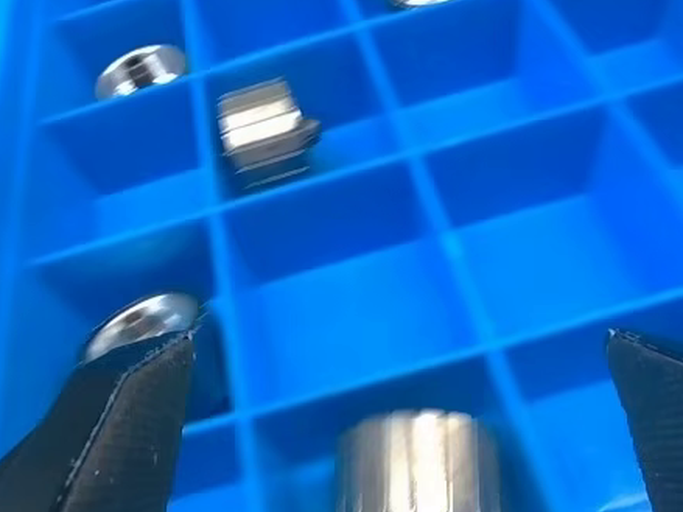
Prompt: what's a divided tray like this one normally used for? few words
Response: Sorting and storing small parts

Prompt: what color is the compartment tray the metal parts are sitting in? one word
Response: Blue

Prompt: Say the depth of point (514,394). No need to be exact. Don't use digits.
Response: Twelve centimetres

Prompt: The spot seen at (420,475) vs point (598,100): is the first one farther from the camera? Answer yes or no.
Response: No

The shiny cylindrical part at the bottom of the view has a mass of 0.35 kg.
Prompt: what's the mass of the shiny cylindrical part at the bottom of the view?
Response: Its mass is 0.35 kg.

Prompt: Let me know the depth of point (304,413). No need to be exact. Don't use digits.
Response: Twelve centimetres

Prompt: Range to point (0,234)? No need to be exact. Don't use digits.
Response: Fourteen centimetres

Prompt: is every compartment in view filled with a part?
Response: No, several are empty

